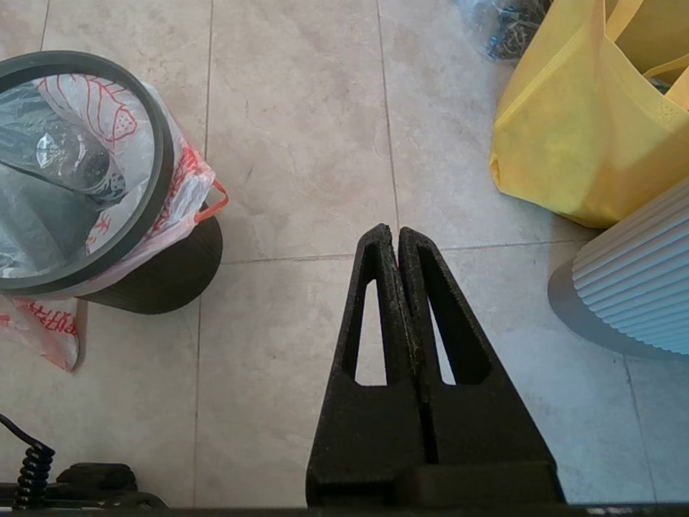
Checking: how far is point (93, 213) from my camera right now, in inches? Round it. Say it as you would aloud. twenty-two inches
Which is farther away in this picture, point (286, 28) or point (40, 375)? point (286, 28)
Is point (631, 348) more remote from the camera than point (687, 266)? yes
